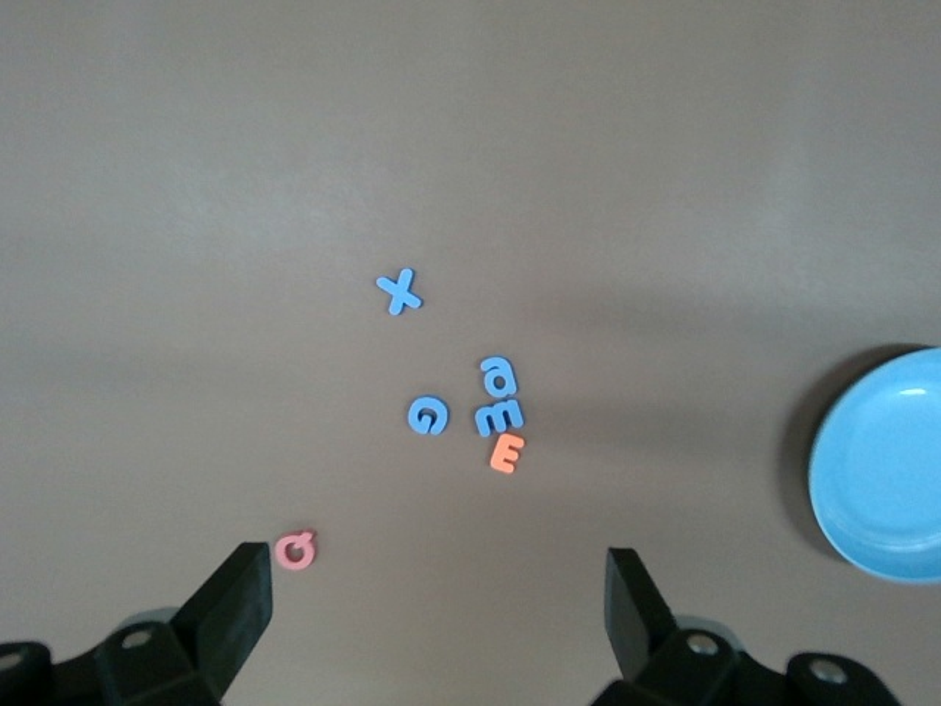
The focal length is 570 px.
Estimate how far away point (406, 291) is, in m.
0.449
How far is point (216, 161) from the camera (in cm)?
43.9
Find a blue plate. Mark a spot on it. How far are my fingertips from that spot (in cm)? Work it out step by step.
Where the fingertips would meet: pixel (439, 574), depth ≈ 16.4 cm
Blue plate: pixel (877, 447), depth ≈ 47.1 cm
Ahead = object depth - fingertip depth = 47.1 - 16.4 = 30.7 cm
Right of the fingertips ≈ 34.6 cm
Down from the fingertips ≈ 1.2 cm
Straight-line distance = √(ahead² + right² + down²) = √(30.7² + 34.6² + 1.2²) = 46.3 cm
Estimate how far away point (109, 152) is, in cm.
43.7
